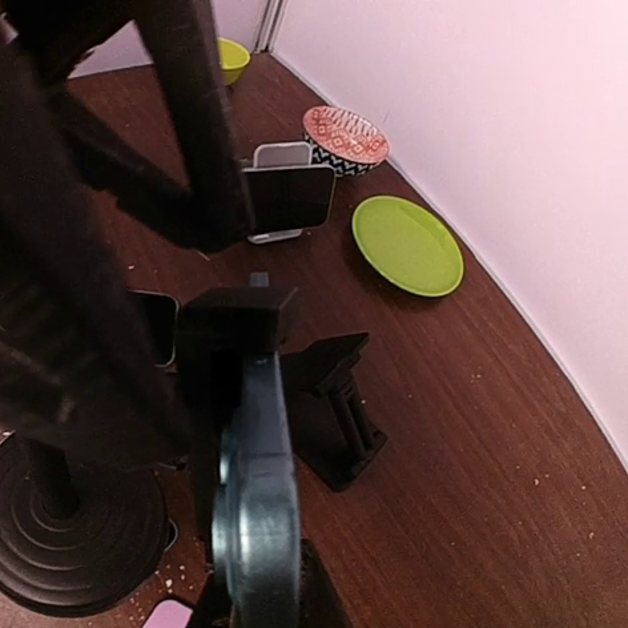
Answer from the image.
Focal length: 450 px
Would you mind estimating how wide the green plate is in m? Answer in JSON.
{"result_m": 0.151}
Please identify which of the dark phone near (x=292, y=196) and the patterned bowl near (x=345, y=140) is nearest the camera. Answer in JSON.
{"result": "dark phone"}
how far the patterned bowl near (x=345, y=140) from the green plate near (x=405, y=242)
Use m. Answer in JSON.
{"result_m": 0.176}
